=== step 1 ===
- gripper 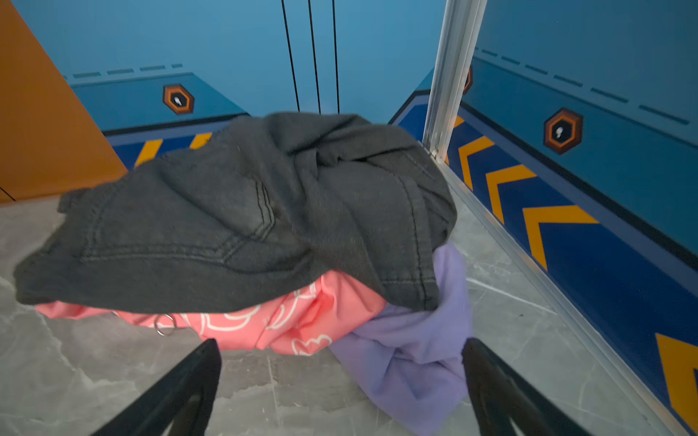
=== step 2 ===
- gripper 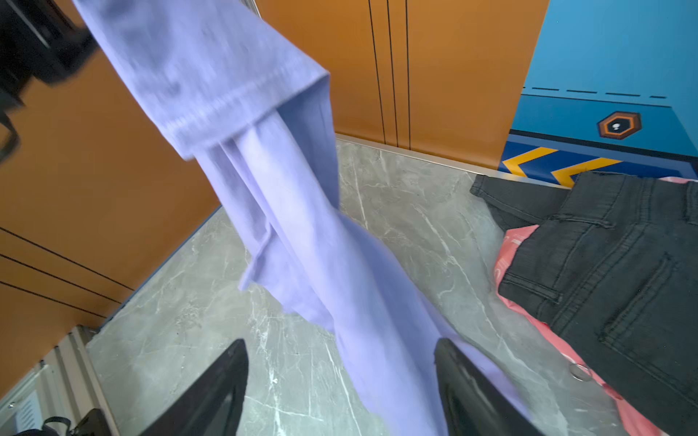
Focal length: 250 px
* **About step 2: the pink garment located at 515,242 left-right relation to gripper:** right
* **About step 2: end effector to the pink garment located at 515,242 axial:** 23.5 centimeters
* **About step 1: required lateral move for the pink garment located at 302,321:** left
